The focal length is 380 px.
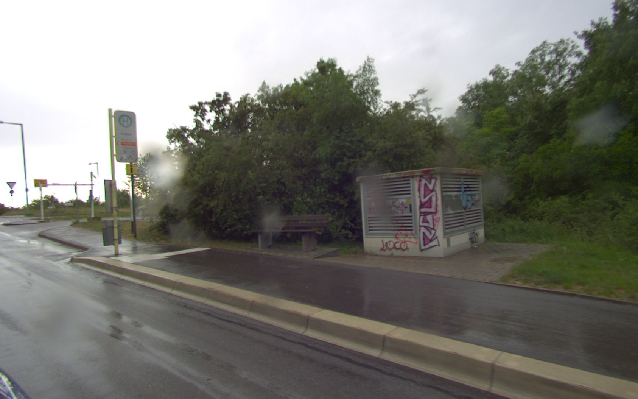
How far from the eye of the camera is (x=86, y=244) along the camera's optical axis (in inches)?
463

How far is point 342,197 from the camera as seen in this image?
1080 cm

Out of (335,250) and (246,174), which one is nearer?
(335,250)

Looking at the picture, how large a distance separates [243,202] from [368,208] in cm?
335

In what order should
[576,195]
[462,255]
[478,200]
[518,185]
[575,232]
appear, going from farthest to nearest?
[518,185], [576,195], [575,232], [478,200], [462,255]

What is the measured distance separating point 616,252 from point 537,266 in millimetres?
2818

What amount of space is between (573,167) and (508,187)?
2683 millimetres

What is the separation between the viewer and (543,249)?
24.7 feet

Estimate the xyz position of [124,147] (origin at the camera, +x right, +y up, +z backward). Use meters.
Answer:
(-5.09, 1.31, -9.70)

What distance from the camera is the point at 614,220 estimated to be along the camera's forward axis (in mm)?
11964

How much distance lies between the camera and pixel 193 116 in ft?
44.1

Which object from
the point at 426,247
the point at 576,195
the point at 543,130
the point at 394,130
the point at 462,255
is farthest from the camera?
the point at 543,130

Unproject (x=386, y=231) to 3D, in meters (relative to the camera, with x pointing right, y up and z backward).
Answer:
(1.58, -0.74, -8.97)

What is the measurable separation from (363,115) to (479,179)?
3979mm

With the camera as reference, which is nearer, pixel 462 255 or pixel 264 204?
pixel 462 255

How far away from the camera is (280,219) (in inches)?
398

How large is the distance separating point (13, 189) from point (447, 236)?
4341 cm

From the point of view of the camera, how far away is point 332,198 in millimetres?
11619

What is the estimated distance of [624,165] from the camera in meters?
14.4

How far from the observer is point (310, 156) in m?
11.7

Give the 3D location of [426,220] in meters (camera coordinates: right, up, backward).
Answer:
(2.32, -0.45, -8.25)

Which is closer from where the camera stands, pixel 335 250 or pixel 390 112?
pixel 335 250

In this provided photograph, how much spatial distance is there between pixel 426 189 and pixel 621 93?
1341 centimetres
